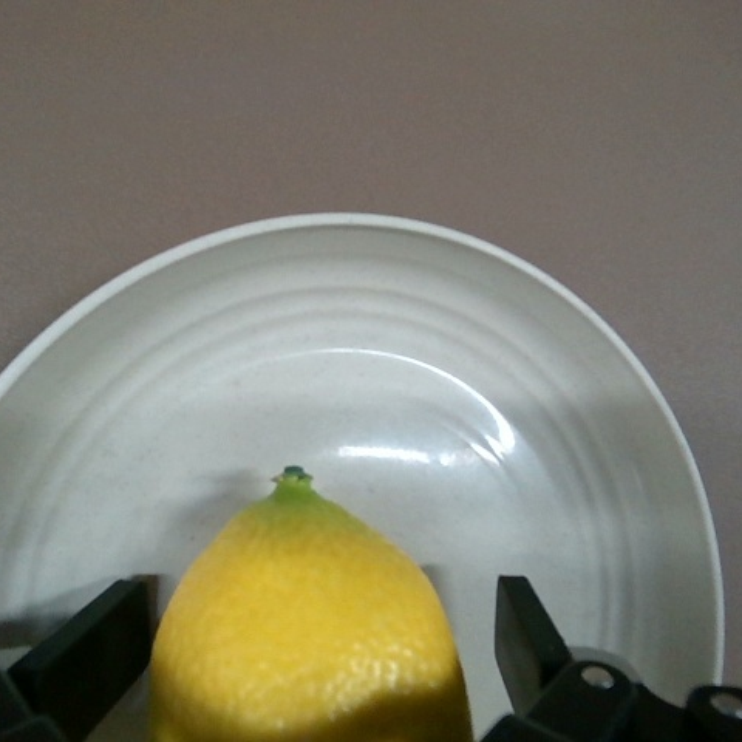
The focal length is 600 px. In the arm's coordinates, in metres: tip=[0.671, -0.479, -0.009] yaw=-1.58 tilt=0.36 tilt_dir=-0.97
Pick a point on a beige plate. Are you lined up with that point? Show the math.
Beige plate: at (370, 356)
Going straight down, the gripper lands at: (321, 604)
Error right in the picture: about 0.009 m
Error up in the picture: about 0.066 m
Picture right, in the arm's axes = (cos(yaw), sin(yaw)) = (cos(-1.58), sin(-1.58)) = (-0.009, -1.000)
Picture up, in the arm's axes = (-sin(yaw), cos(yaw)) = (1.000, -0.009)
Move = error right * picture right + error up * picture up = 0.009 * (-0.009, -1.000) + 0.066 * (1.000, -0.009) = (0.066, -0.010) m
New position = tip + move = (0.671, -0.479) + (0.066, -0.010) = (0.737, -0.489) m
Distance to move = sqrt(0.066^2 + (-0.010)^2) = 0.067 m
Lined up (within 0.02 m)? 0.067 >= 0.02, so no
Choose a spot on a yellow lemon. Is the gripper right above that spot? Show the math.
Yellow lemon: at (309, 620)
Going straight down, the gripper lands at: (321, 604)
Error right in the picture: about -0.016 m
Error up in the picture: about 0.013 m (measured in the arm's xy plane; from this camera angle, the point appears below the landing spot)
Picture right, in the arm's axes = (cos(yaw), sin(yaw)) = (cos(-1.58), sin(-1.58)) = (-0.009, -1.000)
Picture up, in the arm's axes = (-sin(yaw), cos(yaw)) = (1.000, -0.009)
Move = error right * picture right + error up * picture up = -0.016 * (-0.009, -1.000) + 0.013 * (1.000, -0.009) = (0.013, 0.016) m
New position = tip + move = (0.671, -0.479) + (0.013, 0.016) = (0.684, -0.463) m
Distance to move = sqrt(0.013^2 + 0.016^2) = 0.021 m
Lined up (within 0.02 m)? 0.021 >= 0.02, so no
